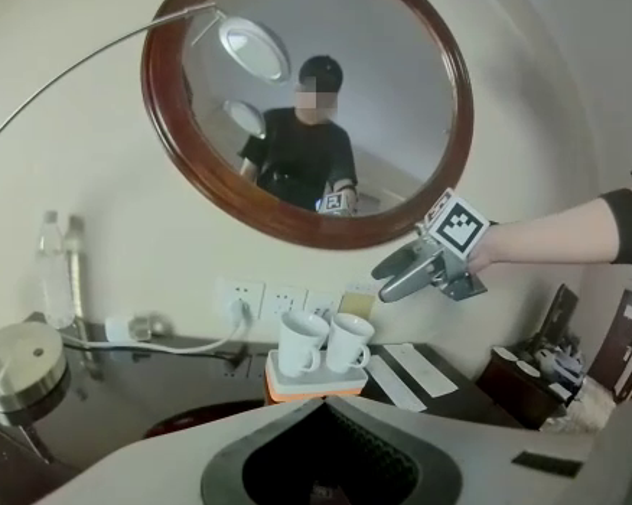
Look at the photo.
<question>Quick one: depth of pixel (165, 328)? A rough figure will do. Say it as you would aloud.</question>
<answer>Three hundred ninety-six millimetres</answer>
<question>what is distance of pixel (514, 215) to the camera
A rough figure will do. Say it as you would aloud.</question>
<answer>Seven hundred twenty-eight millimetres</answer>
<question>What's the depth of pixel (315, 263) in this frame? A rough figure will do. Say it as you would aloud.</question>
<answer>Four hundred eighty-two millimetres</answer>
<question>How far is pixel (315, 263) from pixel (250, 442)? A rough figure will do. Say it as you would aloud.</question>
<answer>Four hundred twenty-eight millimetres</answer>
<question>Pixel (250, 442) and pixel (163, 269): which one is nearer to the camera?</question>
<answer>Pixel (250, 442)</answer>
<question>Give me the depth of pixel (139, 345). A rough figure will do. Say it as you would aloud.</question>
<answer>Three hundred seventeen millimetres</answer>
